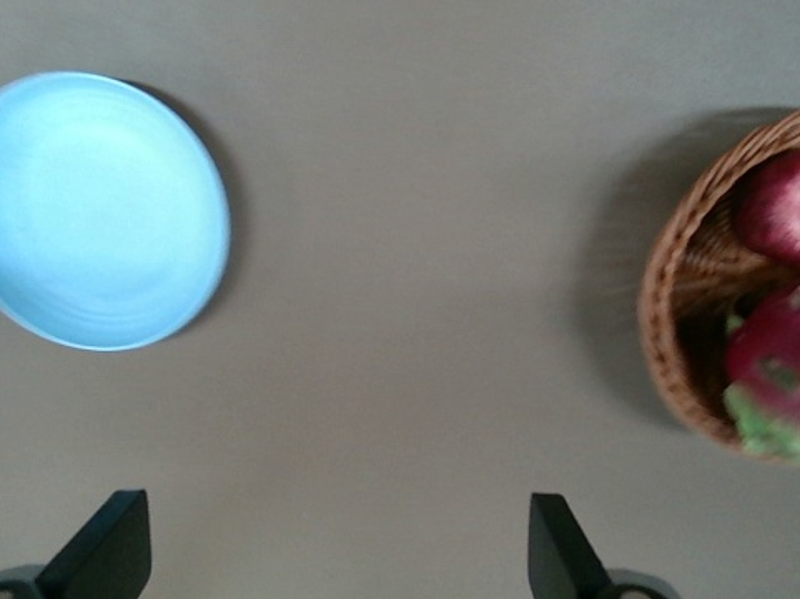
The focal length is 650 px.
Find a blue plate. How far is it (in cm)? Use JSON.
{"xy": [87, 213], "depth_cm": 46.6}
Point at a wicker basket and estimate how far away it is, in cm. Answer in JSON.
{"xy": [701, 270], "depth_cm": 45.4}
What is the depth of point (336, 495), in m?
0.533
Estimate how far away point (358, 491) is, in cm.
53.2
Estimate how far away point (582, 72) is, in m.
0.435
